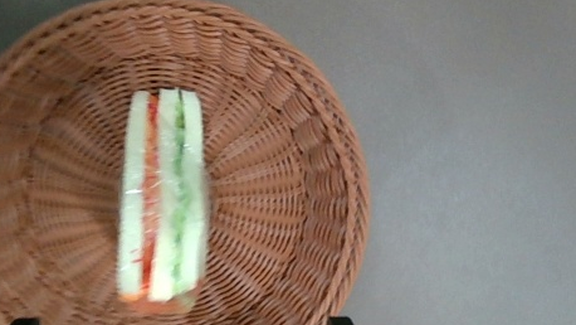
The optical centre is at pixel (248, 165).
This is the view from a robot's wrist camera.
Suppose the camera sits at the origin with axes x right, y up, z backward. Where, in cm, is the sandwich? (-5.4, -2.4, -30.6)
